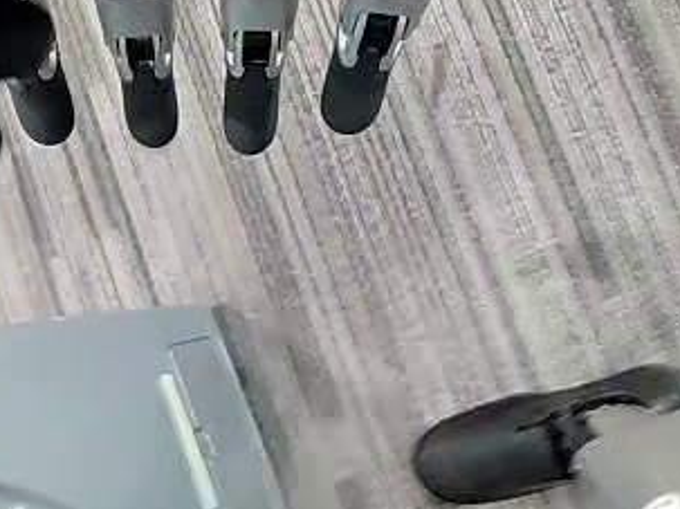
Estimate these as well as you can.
In the comparison between pixel (209,492) and pixel (274,229), the closer to the camera is pixel (209,492).
In this image, the depth of pixel (586,265) is roughly 52.1 cm.
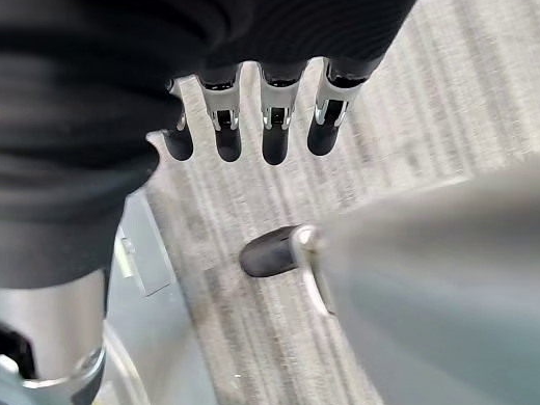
In the comparison between pixel (375,230) and pixel (346,125), the closer to the camera is pixel (375,230).
In this image, the depth of pixel (518,43) is roughly 48.6 cm.
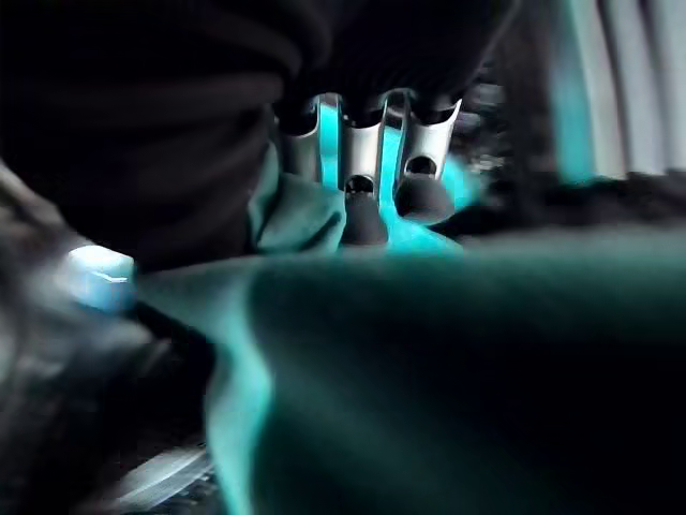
In the comparison between pixel (233,221) and pixel (525,306), the closer to the camera is pixel (525,306).
In this image, the depth of pixel (438,452) is roughly 6.0 cm.
